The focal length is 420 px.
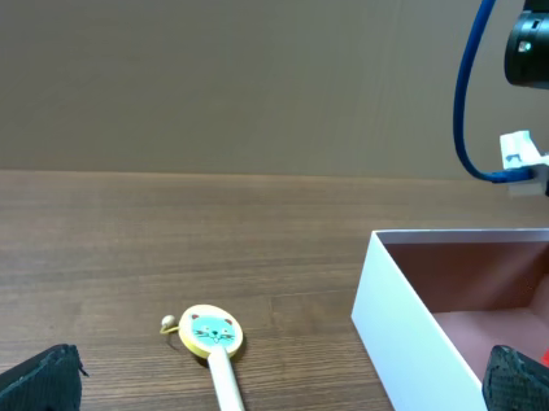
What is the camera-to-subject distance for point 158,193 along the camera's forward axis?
540 millimetres

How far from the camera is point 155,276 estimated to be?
39.2cm

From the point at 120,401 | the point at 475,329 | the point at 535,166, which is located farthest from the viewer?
the point at 475,329

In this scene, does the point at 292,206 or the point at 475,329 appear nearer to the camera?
the point at 475,329

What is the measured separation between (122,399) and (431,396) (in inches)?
7.72

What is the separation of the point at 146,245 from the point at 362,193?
31.3 centimetres

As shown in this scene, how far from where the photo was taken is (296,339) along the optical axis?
0.339 meters

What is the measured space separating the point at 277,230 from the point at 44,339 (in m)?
0.257

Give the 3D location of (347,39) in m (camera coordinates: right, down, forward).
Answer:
(0.095, -0.218, 0.555)

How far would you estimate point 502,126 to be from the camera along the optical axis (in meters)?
0.656

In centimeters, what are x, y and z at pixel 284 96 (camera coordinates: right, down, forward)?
(1.4, -14.8, 57.7)

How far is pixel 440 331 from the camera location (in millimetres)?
239

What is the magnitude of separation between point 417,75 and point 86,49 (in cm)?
43.4

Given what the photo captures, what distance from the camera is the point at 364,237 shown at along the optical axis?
49.3 centimetres

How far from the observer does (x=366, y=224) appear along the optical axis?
1.716ft

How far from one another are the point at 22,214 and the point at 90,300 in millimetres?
176

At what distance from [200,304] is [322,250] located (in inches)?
6.04

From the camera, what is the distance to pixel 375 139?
0.632 m

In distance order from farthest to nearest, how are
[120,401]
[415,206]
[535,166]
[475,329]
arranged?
1. [415,206]
2. [475,329]
3. [535,166]
4. [120,401]

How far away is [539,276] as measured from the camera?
1.245ft

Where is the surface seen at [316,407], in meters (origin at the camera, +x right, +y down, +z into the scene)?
(0.028, 0.138, 0.282)

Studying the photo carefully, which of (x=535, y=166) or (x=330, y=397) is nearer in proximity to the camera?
(x=330, y=397)

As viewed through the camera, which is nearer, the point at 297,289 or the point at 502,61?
the point at 297,289
